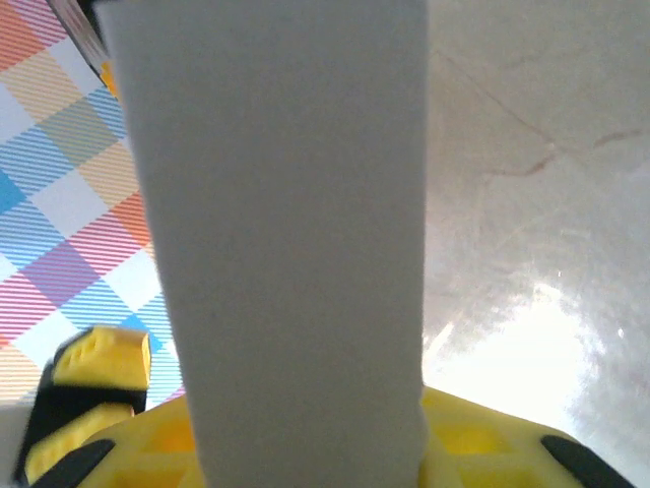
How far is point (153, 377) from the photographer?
76.2 centimetres

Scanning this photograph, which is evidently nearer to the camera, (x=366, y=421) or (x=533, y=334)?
(x=366, y=421)

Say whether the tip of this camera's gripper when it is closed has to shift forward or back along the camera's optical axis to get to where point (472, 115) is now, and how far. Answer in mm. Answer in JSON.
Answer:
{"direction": "forward", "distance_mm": 32}

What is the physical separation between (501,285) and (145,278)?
2.300 ft

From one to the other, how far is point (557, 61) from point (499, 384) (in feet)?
0.688

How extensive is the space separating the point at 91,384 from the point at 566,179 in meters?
0.281

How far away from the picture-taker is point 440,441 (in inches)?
2.45

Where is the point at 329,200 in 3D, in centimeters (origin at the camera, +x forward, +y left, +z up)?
(4.7, -0.1, 0.5)

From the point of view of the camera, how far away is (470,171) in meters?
0.142

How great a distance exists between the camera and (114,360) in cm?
24.1

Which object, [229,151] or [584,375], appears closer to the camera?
[229,151]

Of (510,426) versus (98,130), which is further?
(98,130)

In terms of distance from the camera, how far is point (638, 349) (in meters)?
0.133

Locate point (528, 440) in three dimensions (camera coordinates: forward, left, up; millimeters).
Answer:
(62, -33, -31)

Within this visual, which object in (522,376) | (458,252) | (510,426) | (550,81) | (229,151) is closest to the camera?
(229,151)

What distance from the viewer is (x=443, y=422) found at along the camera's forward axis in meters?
0.070

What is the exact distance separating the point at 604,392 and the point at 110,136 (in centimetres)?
76.6

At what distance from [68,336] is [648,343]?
0.811 meters

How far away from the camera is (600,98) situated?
3.59 inches

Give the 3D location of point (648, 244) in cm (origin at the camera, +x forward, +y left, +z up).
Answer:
(10.5, -8.7, 0.0)

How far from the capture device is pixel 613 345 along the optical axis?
0.463ft

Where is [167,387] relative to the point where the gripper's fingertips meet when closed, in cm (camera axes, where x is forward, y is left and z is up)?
(67.6, 29.8, -24.1)

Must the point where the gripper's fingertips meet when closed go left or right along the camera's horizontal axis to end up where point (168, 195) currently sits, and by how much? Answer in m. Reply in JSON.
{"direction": "left", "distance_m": 0.019}

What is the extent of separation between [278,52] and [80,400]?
0.946ft

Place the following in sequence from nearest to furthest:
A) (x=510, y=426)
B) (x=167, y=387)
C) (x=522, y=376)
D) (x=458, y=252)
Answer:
(x=510, y=426), (x=458, y=252), (x=522, y=376), (x=167, y=387)

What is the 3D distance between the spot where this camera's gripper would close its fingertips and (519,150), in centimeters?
9.0

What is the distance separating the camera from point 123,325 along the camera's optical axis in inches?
29.05
